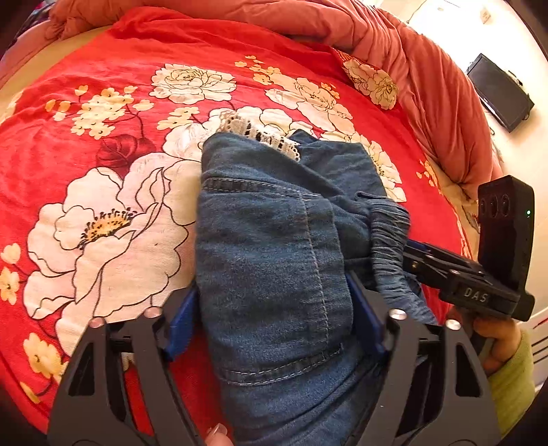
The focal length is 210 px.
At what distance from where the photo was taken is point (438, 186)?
15.19 inches

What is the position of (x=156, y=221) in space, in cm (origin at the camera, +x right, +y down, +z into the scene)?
(-7.0, 0.2, 11.2)

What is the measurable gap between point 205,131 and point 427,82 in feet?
2.10

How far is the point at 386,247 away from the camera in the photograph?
11.2 centimetres

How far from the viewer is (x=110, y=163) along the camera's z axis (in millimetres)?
120

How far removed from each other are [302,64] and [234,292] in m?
0.49

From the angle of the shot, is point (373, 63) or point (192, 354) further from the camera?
point (373, 63)

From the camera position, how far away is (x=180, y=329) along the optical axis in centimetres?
6.9

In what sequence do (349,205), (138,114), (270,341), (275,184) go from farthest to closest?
(138,114) → (349,205) → (275,184) → (270,341)

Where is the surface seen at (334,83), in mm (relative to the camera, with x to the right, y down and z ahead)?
(140, -309, 397)

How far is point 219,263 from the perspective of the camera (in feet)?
0.28

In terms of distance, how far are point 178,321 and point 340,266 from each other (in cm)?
7.2

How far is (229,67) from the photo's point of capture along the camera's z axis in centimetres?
26.1

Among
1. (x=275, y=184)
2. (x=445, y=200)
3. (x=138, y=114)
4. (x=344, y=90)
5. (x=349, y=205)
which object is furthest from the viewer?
(x=344, y=90)

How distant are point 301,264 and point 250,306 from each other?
0.090ft

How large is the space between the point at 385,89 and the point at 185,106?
0.46 m

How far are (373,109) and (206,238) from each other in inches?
18.69

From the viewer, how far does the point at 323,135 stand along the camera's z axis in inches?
9.85

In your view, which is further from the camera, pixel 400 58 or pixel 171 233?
pixel 400 58

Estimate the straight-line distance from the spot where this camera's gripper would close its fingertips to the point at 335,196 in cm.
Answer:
6.6

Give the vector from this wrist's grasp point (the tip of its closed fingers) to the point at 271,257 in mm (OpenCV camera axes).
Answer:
(-1, -18, -43)

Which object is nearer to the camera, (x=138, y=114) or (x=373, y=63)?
(x=138, y=114)

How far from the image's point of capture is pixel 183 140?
0.511ft

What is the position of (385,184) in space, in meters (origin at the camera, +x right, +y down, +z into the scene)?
(0.149, -0.046, 0.249)

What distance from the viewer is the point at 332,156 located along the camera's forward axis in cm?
18.9

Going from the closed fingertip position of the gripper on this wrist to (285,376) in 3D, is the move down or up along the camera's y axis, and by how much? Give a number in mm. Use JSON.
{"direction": "down", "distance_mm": 31}

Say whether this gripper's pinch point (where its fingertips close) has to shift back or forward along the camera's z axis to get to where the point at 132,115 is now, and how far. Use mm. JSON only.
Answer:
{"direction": "forward", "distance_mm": 21}
